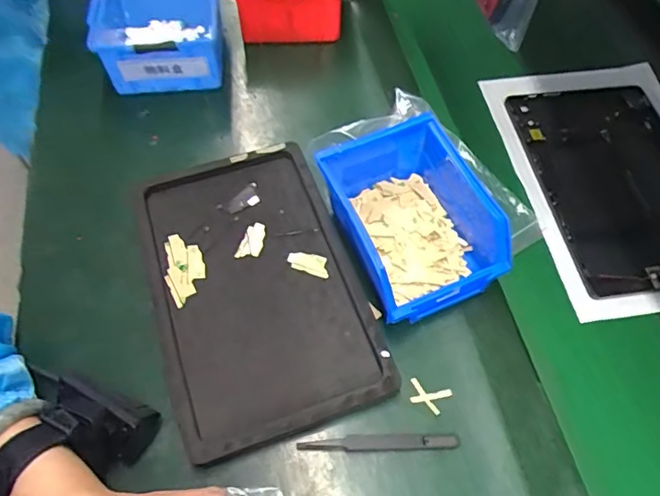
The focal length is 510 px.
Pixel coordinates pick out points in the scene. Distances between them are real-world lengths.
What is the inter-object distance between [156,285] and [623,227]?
424 millimetres

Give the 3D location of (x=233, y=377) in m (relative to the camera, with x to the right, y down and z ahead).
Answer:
(-0.072, 0.096, 0.379)

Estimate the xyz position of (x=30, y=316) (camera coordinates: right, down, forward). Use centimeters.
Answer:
(-24.2, 5.5, 41.5)

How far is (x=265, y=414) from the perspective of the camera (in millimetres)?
358

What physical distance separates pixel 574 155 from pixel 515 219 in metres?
0.13

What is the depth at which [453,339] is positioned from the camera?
1.324ft

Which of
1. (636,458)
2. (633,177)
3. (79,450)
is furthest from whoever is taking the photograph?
(633,177)

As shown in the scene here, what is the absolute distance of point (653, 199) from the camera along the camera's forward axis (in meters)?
0.50

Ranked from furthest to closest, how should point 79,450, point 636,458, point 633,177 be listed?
point 633,177 → point 636,458 → point 79,450

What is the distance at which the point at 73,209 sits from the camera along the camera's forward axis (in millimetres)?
478

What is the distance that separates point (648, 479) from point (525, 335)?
5.42 inches

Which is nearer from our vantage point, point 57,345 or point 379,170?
point 57,345

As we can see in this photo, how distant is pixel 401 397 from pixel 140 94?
416 mm

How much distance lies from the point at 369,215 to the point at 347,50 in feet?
0.94

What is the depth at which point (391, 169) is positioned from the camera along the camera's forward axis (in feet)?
1.53

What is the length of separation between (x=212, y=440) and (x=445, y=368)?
0.18 meters

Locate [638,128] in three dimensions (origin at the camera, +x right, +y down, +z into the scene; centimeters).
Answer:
(33.2, -12.9, 55.4)

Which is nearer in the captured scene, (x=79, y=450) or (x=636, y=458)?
(x=79, y=450)

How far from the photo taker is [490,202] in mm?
388

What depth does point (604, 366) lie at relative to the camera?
0.42 meters

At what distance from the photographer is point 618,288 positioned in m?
0.44

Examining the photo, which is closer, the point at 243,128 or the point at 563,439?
the point at 563,439

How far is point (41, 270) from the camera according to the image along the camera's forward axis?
43.7 centimetres
